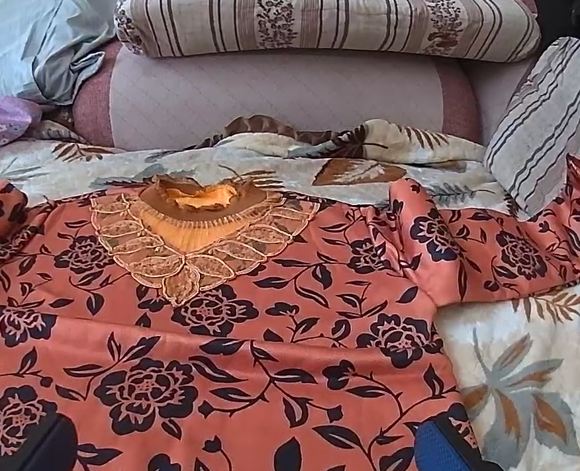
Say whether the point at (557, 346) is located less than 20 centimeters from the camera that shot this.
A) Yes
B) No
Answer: B) No
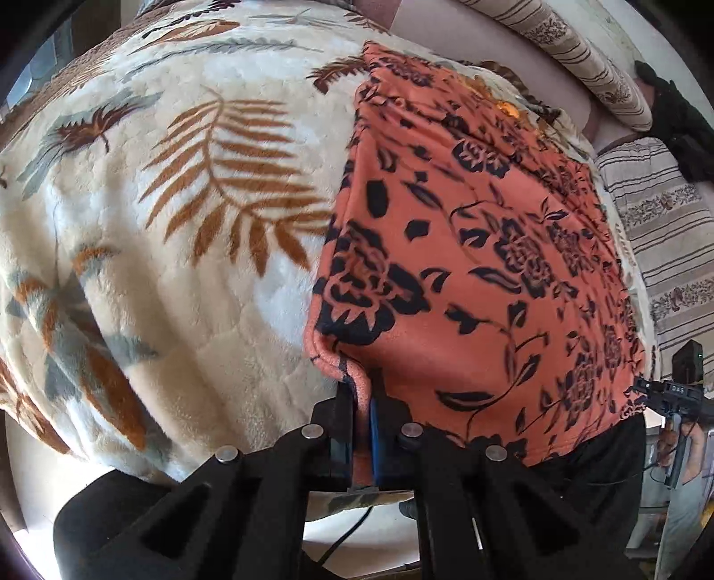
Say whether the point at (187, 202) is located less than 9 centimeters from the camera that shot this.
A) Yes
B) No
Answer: B) No
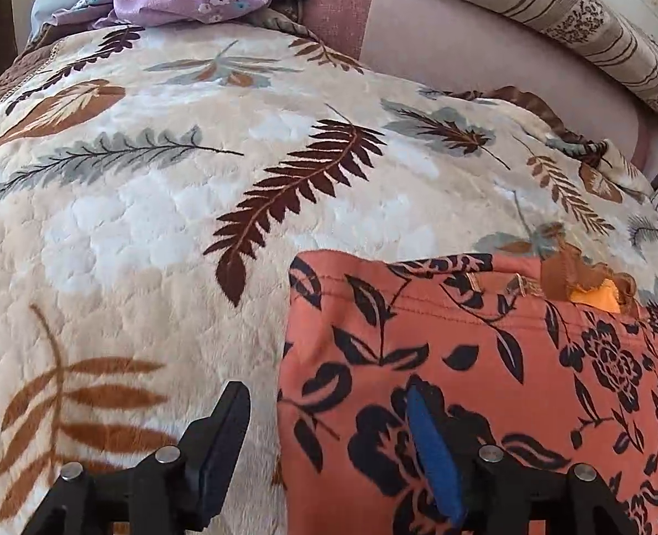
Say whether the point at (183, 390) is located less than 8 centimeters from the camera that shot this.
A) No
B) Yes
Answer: A) No
